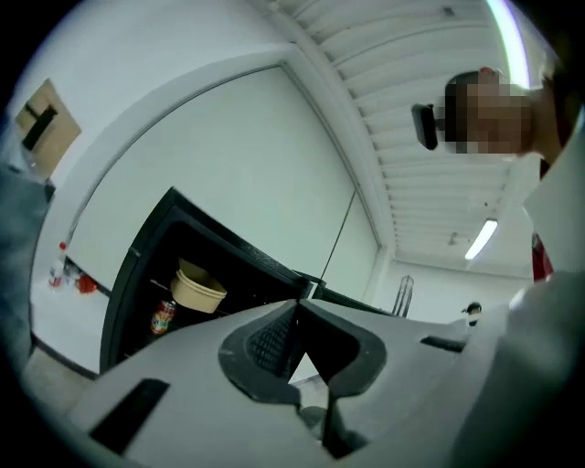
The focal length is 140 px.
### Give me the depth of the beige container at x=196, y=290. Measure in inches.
8.8 in

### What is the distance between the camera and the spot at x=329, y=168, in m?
1.454 m

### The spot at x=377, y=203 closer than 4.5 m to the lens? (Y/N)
Y

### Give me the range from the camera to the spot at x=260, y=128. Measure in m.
0.860 m

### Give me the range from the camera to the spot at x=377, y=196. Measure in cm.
204.1 cm

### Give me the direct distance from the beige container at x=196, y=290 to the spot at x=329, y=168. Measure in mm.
1602 mm

